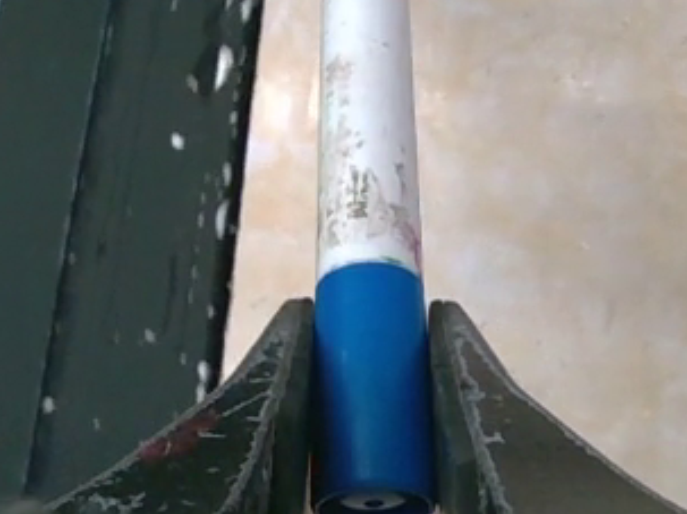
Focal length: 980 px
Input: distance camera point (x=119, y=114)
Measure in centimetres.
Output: About 40.0 cm from the camera.
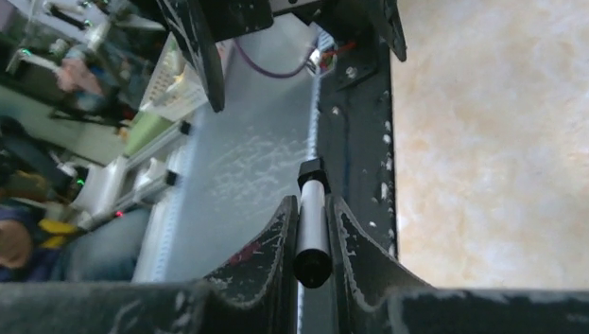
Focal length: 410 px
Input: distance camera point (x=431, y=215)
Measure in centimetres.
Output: About 36.3 cm from the camera.
